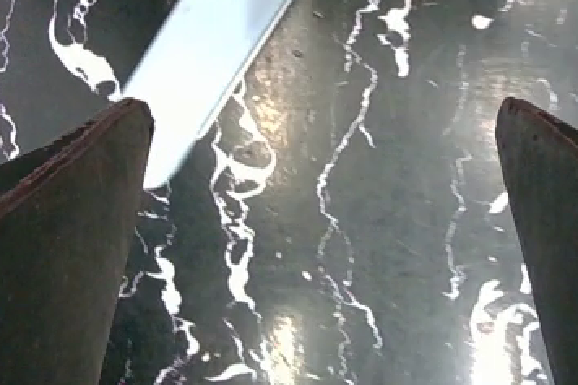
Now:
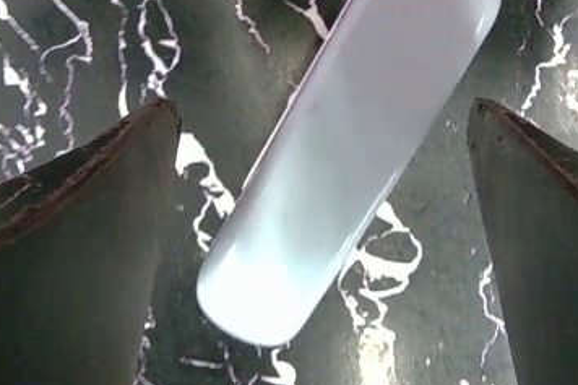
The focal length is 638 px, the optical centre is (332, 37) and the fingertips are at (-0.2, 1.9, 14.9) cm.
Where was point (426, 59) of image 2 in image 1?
out of view
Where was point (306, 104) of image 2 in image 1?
[180, 7]
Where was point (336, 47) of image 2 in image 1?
out of view
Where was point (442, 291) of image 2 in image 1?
[290, 194]
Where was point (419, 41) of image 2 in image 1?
out of view
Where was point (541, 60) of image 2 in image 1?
[360, 7]
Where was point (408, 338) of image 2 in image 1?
[264, 234]
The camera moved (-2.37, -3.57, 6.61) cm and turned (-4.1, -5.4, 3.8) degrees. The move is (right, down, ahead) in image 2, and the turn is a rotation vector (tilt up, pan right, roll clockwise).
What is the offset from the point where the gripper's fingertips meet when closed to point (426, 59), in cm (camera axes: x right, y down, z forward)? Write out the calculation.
In image 1: out of view, so can't triangulate
Depth by eye ≈ 13.1 cm
Right of the camera = (x - centre x) · depth / focal length = (426 - 332) · 13.1 / 638 = 1.9 cm
Down from the camera = (y - centre y) · depth / focal length = (59 - 37) · 13.1 / 638 = 0.5 cm
Offset = (right, down, depth) - fingertips = (1.9, 0.5, 13.1) - (-0.2, 1.9, 14.9) = (2.1, -1.4, -1.8) cm
Between the fingers? no
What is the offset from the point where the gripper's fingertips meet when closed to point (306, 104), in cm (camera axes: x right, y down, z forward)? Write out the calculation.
In image 1: (180, 7)
Lens distortion: small
Without the rotation = (180, 7) rotated by (4.1, 5.4, -3.8) degrees = (239, -30)
Shift in y = -30 - 104 = -134 px
Pixels from centre = -30 - 37 = -67 px
Depth = (focal length · move down - pixels from centre · move ahead) / shift = (638 · (-3.57) - (-67) · 6.61) / (-134) = (-2277.66 - (-442.87)) / (-134) = -1834.79 / (-134) = 13.7 cm
Right of the camera = (x - centre x) · depth / focal length = (306 - 332) · 13.7 / 638 = -0.6 cm
Down from the camera = (y - centre y) · depth / focal length = (104 - 37) · 13.7 / 638 = 1.4 cm
Offset = (right, down, depth) - fingertips = (-0.6, 1.4, 13.7) - (-0.2, 1.9, 14.9) = (-0.4, -0.5, -1.2) cm
Between the fingers? maybe
